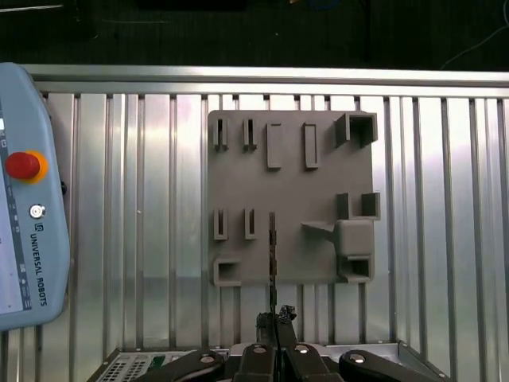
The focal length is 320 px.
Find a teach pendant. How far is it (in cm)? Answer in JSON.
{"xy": [24, 207], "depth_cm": 34.3}
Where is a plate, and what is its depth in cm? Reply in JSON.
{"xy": [287, 198], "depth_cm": 39.1}
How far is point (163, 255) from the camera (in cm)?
38.7
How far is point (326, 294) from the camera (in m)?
0.396
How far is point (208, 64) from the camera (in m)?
1.194
